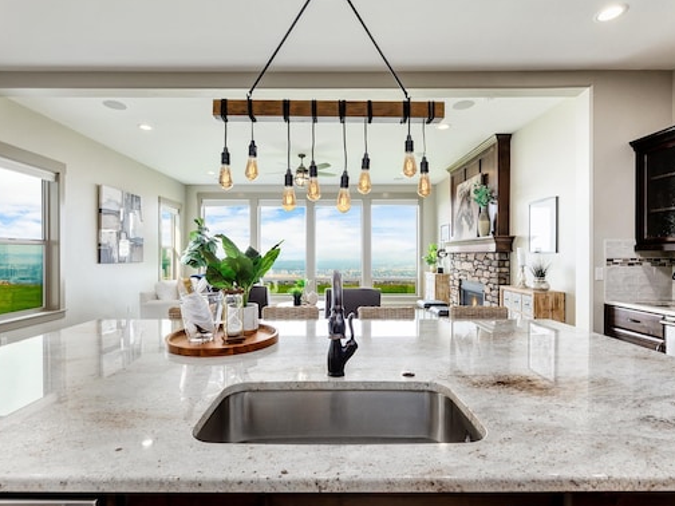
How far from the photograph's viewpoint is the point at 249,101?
1.97 m

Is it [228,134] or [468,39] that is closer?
[468,39]

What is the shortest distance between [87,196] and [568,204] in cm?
546

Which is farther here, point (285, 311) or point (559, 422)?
point (285, 311)

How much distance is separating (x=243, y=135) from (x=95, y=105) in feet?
5.26

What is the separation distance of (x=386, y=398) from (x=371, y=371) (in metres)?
0.11

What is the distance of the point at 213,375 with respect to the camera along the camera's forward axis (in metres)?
1.28

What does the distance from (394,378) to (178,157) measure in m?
5.91

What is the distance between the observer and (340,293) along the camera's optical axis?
1.29 m

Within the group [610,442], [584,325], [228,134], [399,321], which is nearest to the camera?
[610,442]

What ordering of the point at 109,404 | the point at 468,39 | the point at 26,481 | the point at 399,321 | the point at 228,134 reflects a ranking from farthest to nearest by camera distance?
1. the point at 228,134
2. the point at 468,39
3. the point at 399,321
4. the point at 109,404
5. the point at 26,481

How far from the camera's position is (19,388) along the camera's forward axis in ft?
3.75

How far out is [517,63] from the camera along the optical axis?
10.4ft

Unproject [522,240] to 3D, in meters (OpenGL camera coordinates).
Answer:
(2.14, 0.15, -4.85)

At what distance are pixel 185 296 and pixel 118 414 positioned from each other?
0.72m

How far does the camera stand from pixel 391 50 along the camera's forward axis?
2.98m

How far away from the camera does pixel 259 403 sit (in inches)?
48.9

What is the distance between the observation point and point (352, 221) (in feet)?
29.2

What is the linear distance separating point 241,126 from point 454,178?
366 cm

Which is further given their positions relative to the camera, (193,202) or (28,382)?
(193,202)

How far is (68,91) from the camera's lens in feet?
11.0

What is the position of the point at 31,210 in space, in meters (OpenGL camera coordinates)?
(-3.33, 0.46, -4.47)

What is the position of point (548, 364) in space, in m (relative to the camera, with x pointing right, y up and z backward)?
(0.71, -0.38, -1.42)
